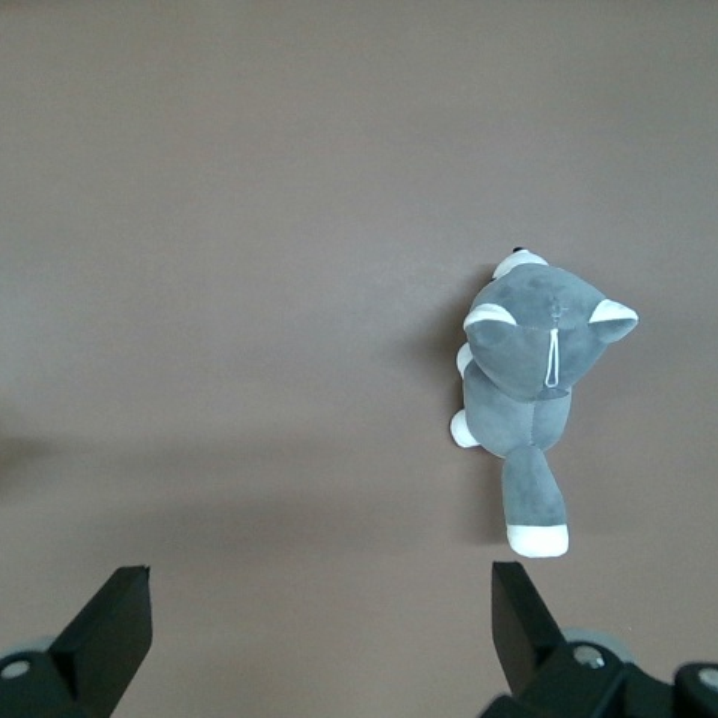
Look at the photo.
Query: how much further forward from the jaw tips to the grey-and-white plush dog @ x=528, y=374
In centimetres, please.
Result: approx. 31.3cm
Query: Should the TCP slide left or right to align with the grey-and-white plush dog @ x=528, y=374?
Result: right
